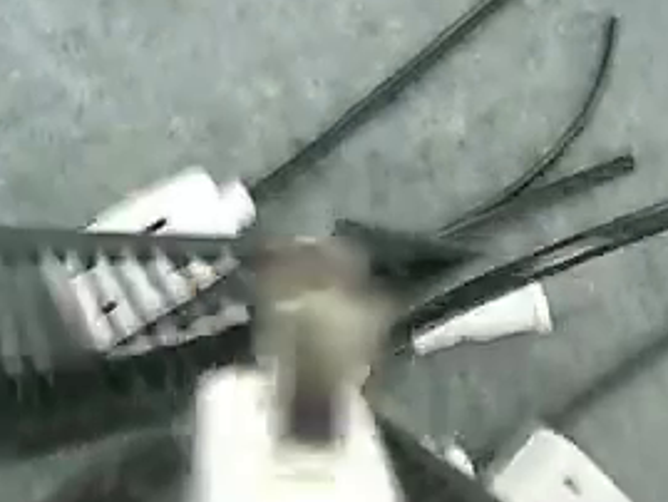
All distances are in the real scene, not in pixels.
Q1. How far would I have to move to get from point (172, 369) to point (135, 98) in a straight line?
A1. I get 20.2 centimeters.

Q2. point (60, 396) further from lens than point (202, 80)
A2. No.

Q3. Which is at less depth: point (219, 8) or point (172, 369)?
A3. Should be point (172, 369).

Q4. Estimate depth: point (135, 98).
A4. Somewhere near 31.3 centimeters.

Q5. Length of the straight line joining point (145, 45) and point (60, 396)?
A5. roughly 21.2 centimeters

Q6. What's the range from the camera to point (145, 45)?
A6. Approximately 31.5 centimeters.

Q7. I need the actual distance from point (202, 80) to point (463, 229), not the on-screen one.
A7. approx 8.7 centimeters

